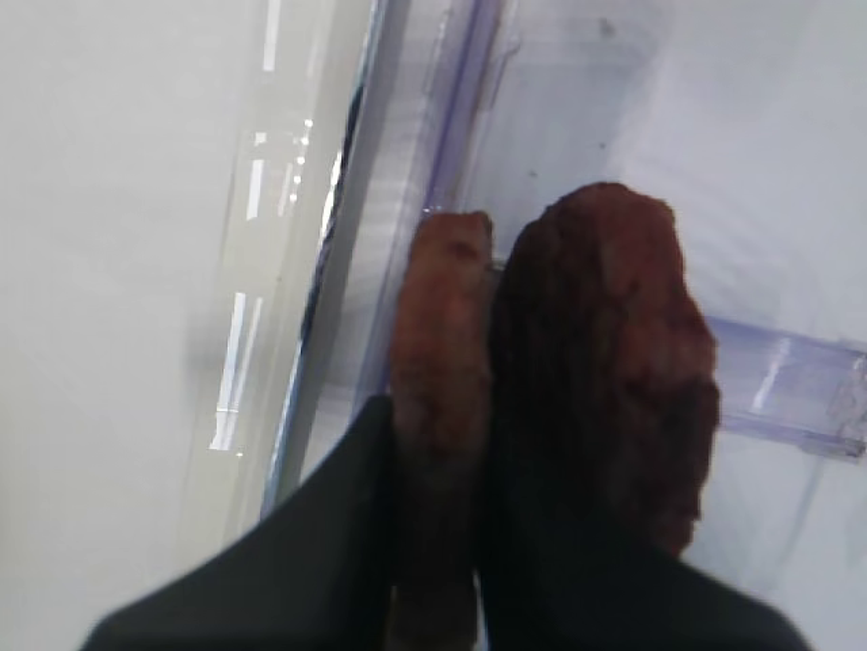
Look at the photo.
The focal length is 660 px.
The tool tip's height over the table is 6.7 centimetres.
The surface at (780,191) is 0.0 centimetres above the table.
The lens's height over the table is 17.7 centimetres.
